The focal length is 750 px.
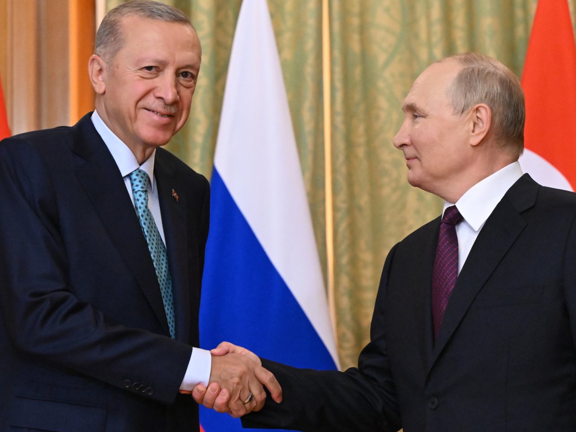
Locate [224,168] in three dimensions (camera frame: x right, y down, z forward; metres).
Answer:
(-0.27, -0.20, 3.24)

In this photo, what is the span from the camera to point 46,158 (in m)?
2.00

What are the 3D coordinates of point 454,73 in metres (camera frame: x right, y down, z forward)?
(0.50, -0.43, 2.23)

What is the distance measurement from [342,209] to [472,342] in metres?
1.84

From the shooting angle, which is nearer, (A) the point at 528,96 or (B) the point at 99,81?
(B) the point at 99,81

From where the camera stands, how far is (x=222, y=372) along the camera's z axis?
2.18 m

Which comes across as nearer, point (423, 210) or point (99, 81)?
point (99, 81)

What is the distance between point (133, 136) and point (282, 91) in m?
1.30

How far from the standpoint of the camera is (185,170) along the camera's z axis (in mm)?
2523

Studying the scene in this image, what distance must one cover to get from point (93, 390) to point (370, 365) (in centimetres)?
95

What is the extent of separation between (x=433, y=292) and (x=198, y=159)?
1.85 meters

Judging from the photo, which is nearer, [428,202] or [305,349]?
[305,349]

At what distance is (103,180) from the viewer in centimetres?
205

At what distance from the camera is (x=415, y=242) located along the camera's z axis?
2377 mm

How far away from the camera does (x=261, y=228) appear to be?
321 cm

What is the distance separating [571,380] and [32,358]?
136cm

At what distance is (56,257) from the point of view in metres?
1.93

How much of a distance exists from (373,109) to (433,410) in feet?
6.97

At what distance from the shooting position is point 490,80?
7.16 feet

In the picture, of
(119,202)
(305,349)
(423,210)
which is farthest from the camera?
(423,210)

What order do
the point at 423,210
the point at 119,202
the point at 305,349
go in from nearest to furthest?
the point at 119,202 < the point at 305,349 < the point at 423,210

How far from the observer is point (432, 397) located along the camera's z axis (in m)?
1.96

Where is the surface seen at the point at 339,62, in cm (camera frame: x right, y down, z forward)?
(26, -77, 376)
